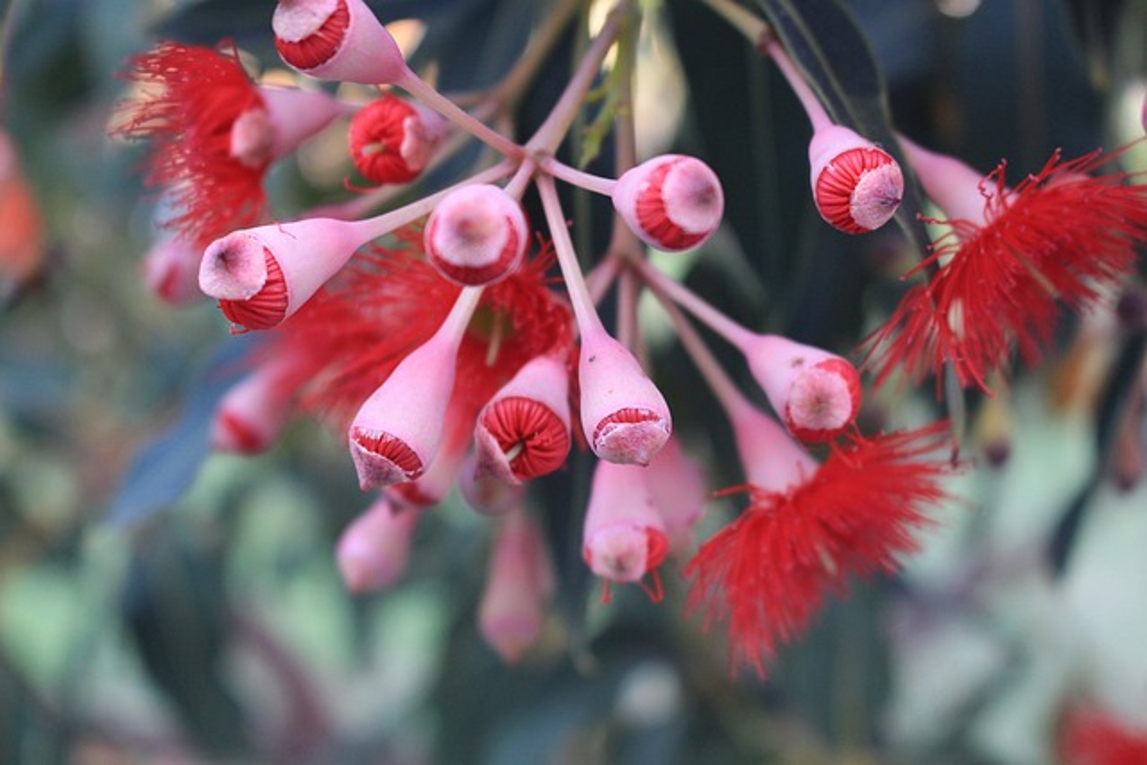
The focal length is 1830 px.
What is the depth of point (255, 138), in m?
0.246
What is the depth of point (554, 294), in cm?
23.4
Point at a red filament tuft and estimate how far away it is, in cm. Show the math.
Location: (816, 540)
Edges: (707, 624), (945, 436)
Size in the image = √((945 - 707)² + (624 - 436)²) = 303 px
Real size ≈ 4.0 cm
Depth = focal length × real size / size in the image = 1830 × 4.0 / 303 = 24.2 cm
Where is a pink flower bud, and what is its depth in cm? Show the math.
Location: (411, 407)
Edges: (364, 489), (475, 289)
Size in the image = √((475 - 364)² + (489 - 289)²) = 229 px
Real size ≈ 2.6 cm
Depth = focal length × real size / size in the image = 1830 × 2.6 / 229 = 20.8 cm
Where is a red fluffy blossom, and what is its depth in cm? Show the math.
Location: (409, 319)
Edges: (276, 341), (570, 312)
Size in the image = √((570 - 276)² + (341 - 312)²) = 295 px
Real size ≈ 3.9 cm
Depth = focal length × real size / size in the image = 1830 × 3.9 / 295 = 24.2 cm
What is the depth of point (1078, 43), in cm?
30.1
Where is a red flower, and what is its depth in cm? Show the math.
Location: (1015, 273)
Edges: (879, 380), (1126, 183)
Size in the image = √((1126 - 879)² + (380 - 183)²) = 316 px
Real size ≈ 3.9 cm
Depth = focal length × real size / size in the image = 1830 × 3.9 / 316 = 22.6 cm
